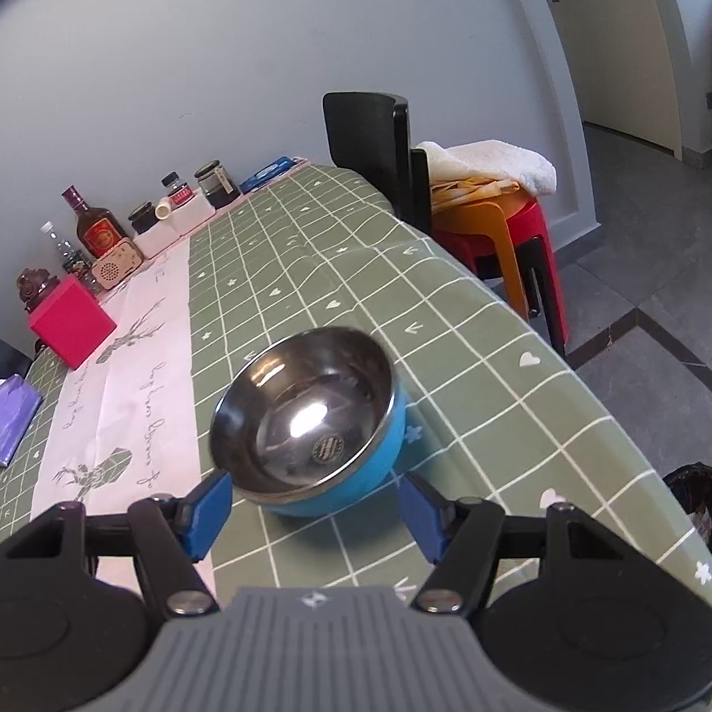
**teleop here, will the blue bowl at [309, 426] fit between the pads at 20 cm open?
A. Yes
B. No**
A.

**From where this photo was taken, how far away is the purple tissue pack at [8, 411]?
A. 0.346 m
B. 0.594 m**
B.

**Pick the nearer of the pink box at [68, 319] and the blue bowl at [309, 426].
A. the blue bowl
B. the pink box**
A.

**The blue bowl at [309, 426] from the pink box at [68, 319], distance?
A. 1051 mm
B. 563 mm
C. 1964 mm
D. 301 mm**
B.

